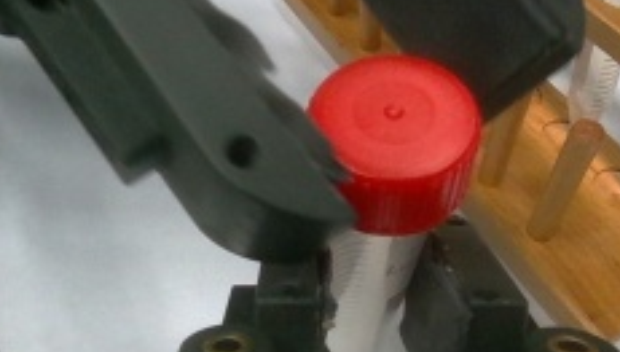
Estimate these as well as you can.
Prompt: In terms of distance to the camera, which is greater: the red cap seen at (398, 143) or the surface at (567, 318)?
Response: the surface at (567, 318)

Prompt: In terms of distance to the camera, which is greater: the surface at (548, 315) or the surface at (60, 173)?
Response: the surface at (60, 173)

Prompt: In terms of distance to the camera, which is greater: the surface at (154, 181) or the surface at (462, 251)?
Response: the surface at (154, 181)

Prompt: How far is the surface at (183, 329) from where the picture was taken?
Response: 21.7 cm

